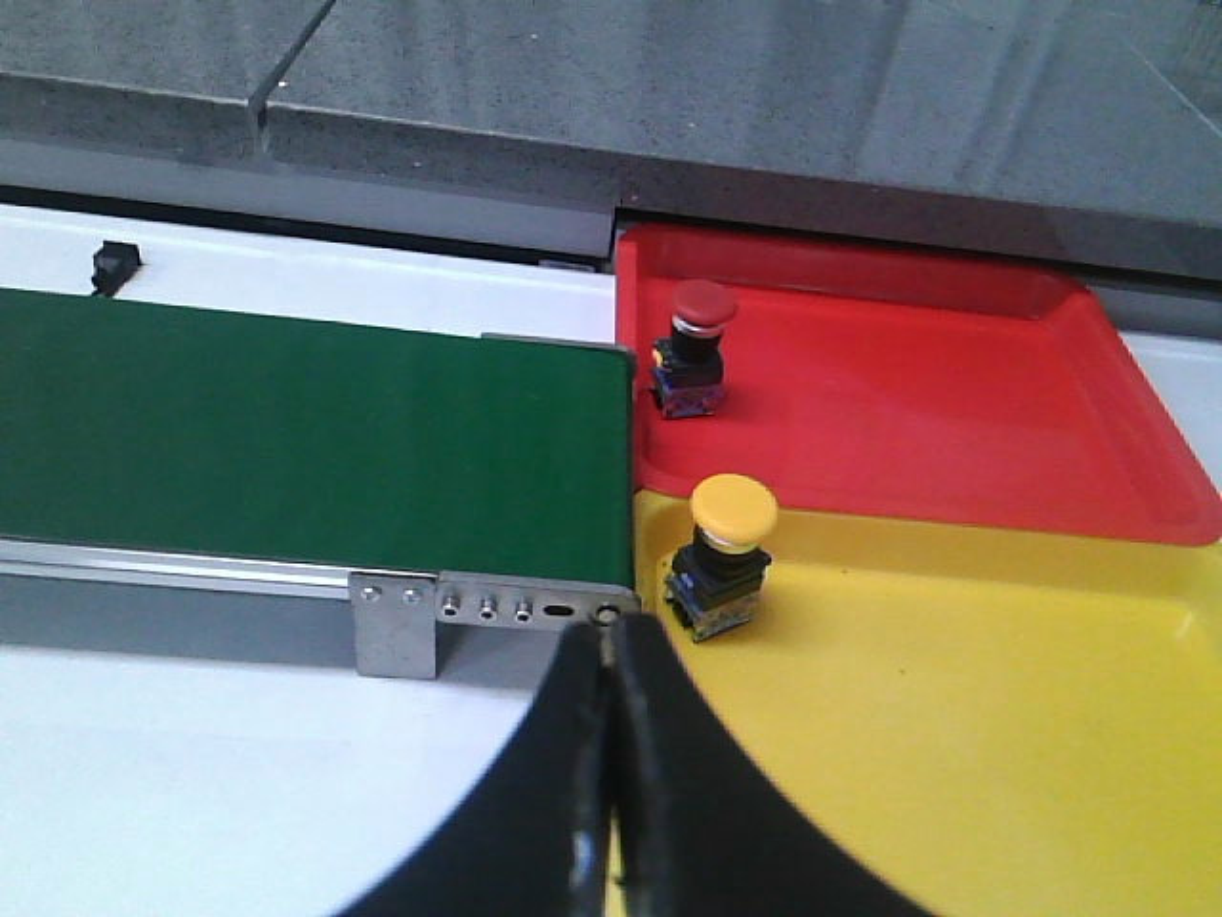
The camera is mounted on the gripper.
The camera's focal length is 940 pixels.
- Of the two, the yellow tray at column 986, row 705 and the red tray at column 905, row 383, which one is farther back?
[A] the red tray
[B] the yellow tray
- A
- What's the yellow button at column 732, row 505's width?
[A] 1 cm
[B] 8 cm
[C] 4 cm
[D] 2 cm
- C
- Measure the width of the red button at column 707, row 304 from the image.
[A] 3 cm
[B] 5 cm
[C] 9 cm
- A
